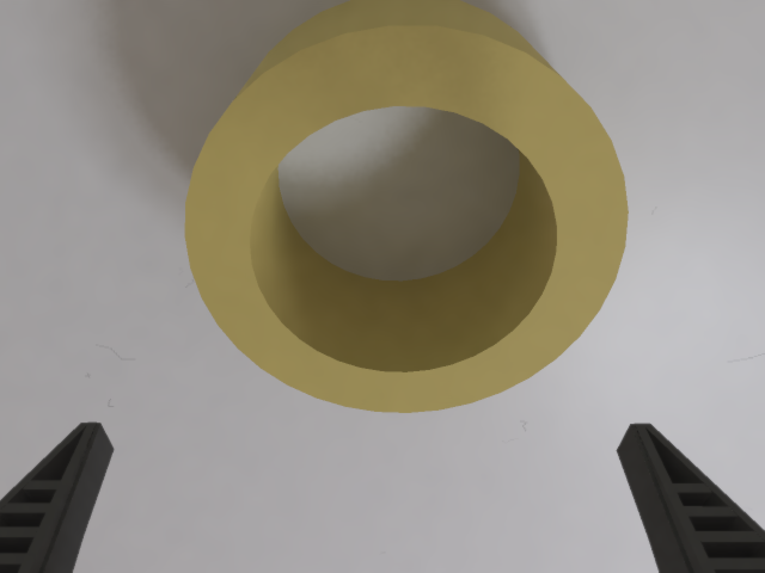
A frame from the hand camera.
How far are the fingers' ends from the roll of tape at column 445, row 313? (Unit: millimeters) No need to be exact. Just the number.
81

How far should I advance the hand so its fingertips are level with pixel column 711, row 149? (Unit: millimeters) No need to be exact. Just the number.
96

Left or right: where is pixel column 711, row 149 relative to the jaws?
right

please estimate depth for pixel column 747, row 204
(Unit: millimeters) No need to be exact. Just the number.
187

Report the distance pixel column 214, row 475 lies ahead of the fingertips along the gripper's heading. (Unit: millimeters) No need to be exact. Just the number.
77

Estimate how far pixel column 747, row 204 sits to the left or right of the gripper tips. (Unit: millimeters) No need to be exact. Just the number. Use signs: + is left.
-122

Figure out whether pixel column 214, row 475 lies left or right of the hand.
left

